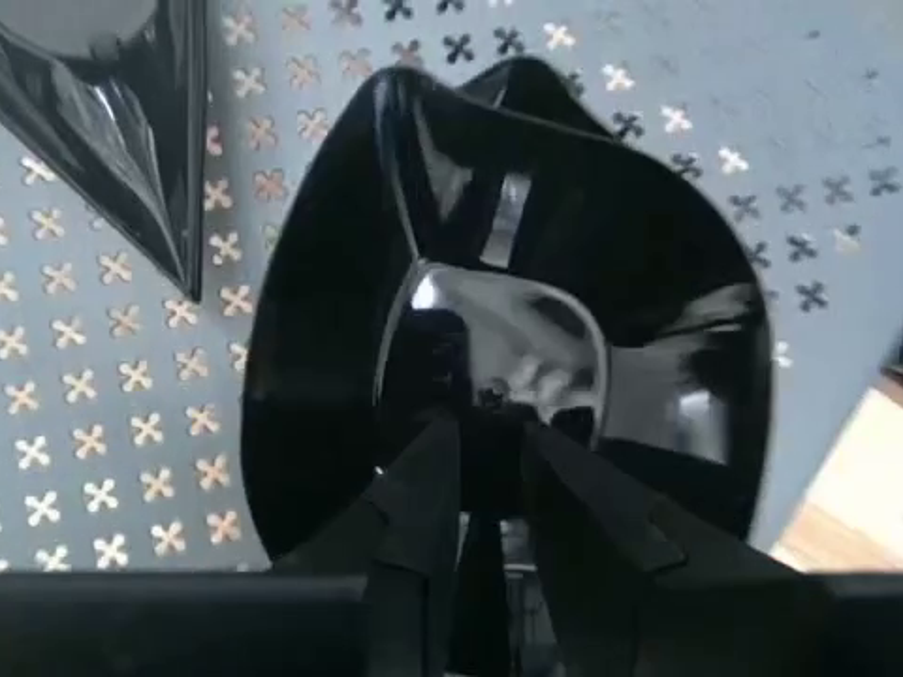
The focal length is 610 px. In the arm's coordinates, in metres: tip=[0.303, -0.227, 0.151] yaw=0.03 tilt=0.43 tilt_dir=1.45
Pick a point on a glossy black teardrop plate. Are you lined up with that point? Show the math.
Glossy black teardrop plate: pixel (83, 72)
Going straight down, the gripper lands at: (475, 438)
Error right in the picture: about -0.072 m
Error up in the picture: about 0.065 m
Picture right, in the arm's axes = (cos(yaw), sin(yaw)) = (cos(0.03), sin(0.03)) = (1.000, 0.030)
Picture up, in the arm's axes = (-sin(yaw), cos(yaw)) = (-0.030, 1.000)
Move = error right * picture right + error up * picture up = -0.072 * (1.000, 0.030) + 0.065 * (-0.030, 1.000) = (-0.074, 0.063) m
Goal = tip + move = (0.303, -0.227) + (-0.074, 0.063) = (0.229, -0.164) m
Length of the move = sqrt((-0.074)^2 + 0.063^2) = 0.097 m
Lined up (within 0.02 m)? 0.097 >= 0.02, so no
